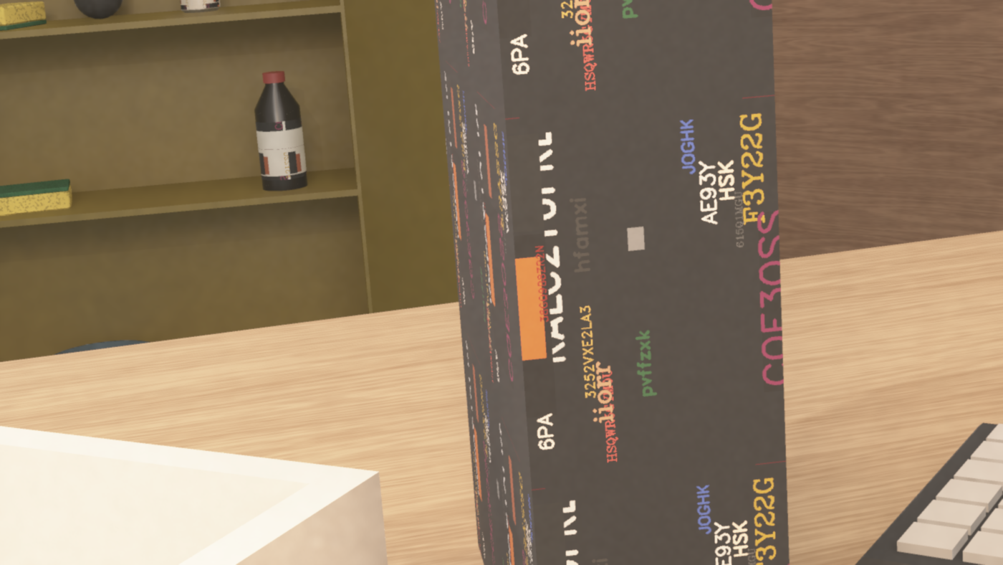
how far away is the point at column 962, row 429 from the point at column 736, row 482
Answer in m.

Best guess: 0.27 m.

how far away is the point at column 340, row 138 from the point at column 903, row 223
Answer in m.

Best guess: 1.07 m.

how far away is the point at column 163, row 330 from the point at column 976, row 0
Answer in m.

Best guess: 1.42 m.

depth of the point at column 340, row 138 relative to the point at column 261, row 469, how much more
Answer in m.

1.92 m farther.

